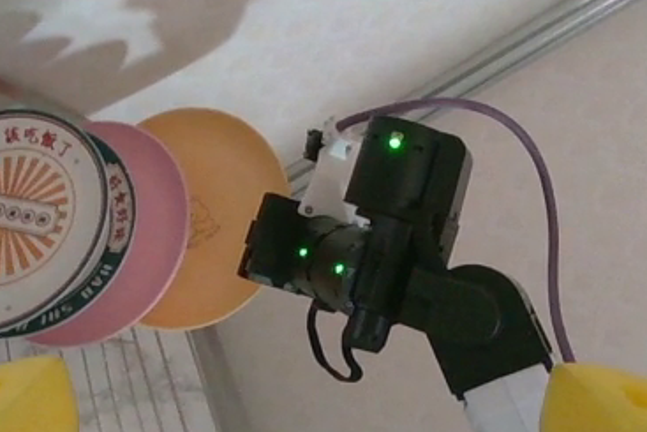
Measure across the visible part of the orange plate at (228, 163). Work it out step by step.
Real size ≈ 18.9 cm
Edges: (213, 109), (217, 321)
Apparent size = √((217 - 213)² + (321 - 109)²) = 212 px
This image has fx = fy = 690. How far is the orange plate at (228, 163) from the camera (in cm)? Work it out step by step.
Depth = focal length · real size / apparent size = 690 · 18.9 / 212 = 61.5 cm
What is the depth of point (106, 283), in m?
0.511
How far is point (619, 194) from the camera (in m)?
0.761
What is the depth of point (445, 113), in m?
0.880
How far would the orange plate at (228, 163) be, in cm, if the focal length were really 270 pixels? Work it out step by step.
Depth = focal length · real size / apparent size = 270 · 18.9 / 212 = 24.1 cm
